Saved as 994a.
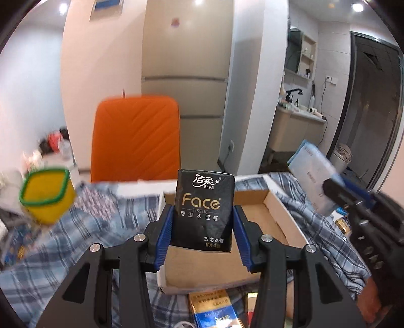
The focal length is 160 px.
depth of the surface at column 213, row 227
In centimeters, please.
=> 10.1 cm
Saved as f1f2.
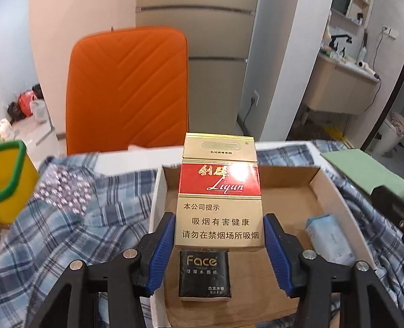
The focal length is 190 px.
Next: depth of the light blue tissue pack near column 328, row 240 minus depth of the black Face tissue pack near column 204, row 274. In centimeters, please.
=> 2.5 cm
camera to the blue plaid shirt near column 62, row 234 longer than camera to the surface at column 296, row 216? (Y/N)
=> N
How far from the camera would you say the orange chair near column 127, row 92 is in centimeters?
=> 43.8 cm
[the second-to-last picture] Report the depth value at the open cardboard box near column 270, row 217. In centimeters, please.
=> 30.5 cm
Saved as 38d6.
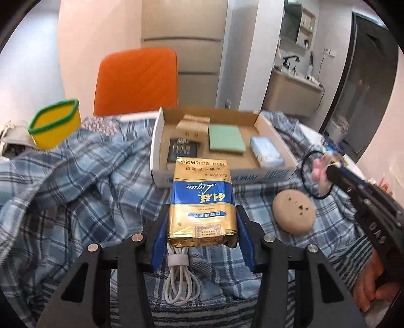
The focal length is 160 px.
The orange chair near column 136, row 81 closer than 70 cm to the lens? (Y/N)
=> Y
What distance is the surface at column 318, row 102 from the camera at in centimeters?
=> 132.0 cm
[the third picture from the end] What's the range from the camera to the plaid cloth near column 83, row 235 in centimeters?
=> 19.0 cm
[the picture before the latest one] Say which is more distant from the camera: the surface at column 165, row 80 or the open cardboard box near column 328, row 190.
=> The surface at column 165, row 80
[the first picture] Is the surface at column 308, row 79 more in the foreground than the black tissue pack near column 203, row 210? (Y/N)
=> N
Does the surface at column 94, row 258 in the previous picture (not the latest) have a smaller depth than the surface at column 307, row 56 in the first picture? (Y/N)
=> Y
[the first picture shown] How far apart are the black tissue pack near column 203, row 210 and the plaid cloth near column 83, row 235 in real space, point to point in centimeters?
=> 23.5 cm
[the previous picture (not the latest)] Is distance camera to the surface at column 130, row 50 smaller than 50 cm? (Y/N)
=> Y
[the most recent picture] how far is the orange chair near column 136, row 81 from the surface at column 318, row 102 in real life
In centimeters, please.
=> 188.2 cm
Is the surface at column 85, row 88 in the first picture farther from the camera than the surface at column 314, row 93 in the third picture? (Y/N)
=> N
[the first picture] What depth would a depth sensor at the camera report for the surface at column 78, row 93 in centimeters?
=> 98.3 cm
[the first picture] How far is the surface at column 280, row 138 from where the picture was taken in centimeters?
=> 127.5 cm
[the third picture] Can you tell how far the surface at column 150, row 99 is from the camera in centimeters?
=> 53.6 cm
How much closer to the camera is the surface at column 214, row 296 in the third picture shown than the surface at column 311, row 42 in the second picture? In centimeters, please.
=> 68.5 cm
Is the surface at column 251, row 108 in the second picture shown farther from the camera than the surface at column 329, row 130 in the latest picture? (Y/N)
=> N
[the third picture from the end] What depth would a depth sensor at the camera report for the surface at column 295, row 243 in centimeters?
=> 22.1 cm
